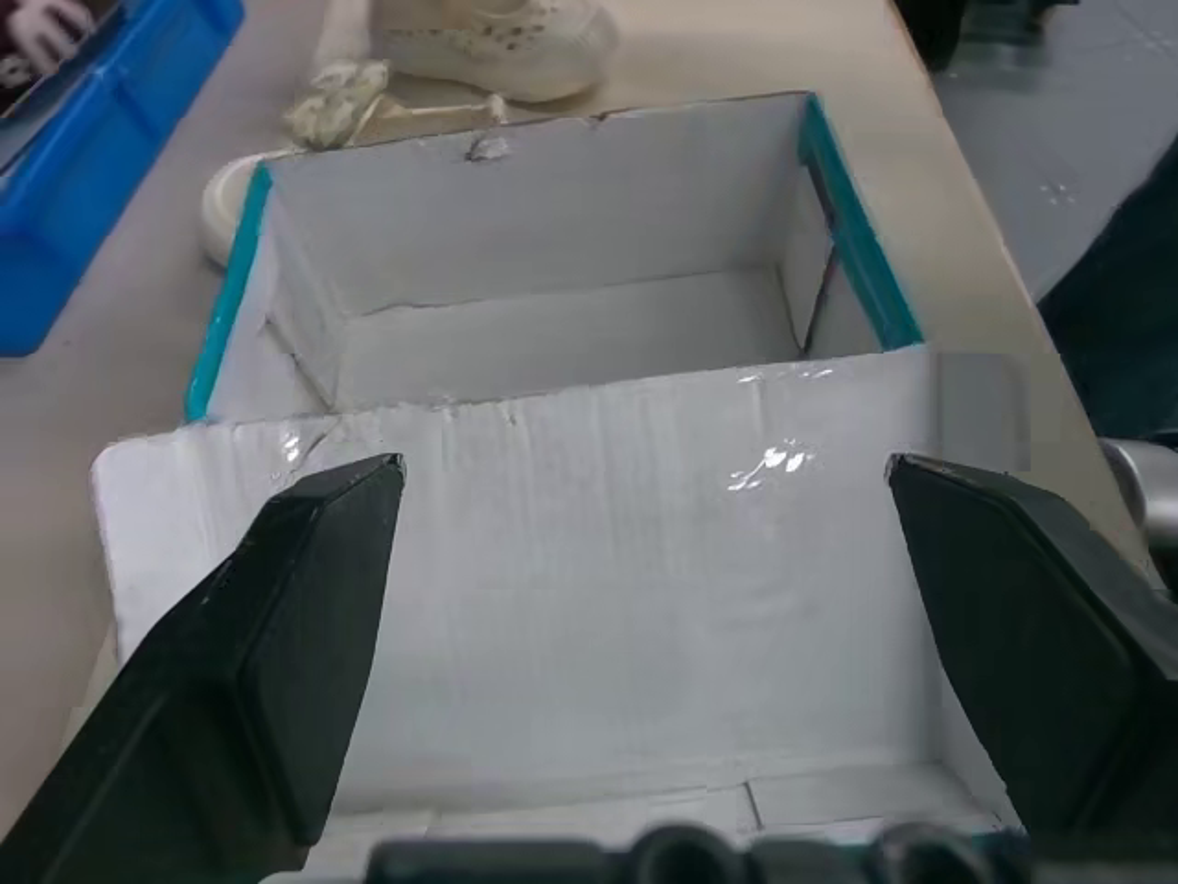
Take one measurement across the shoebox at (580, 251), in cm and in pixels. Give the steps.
True size ≈ 22.3 cm
Endpoints: (222, 296), (865, 217)
Size in pixels = √((865 - 222)² + (296 - 217)²) = 648 px
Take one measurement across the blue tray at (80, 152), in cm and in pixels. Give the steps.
True size ≈ 5.6 cm
Endpoints: (44, 130), (135, 186)
Size in pixels = √((135 - 44)² + (186 - 130)²) = 107 px
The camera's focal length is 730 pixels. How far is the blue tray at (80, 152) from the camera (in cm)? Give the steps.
Distance from the camera = focal length × true size / size in pixels = 730 × 5.6 / 107 = 38.2 cm
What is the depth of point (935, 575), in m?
0.088
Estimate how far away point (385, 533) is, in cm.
9.3
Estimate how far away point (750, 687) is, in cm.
21.9
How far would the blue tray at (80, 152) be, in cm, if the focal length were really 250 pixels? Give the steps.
Distance from the camera = focal length × true size / size in pixels = 250 × 5.6 / 107 = 13.1 cm
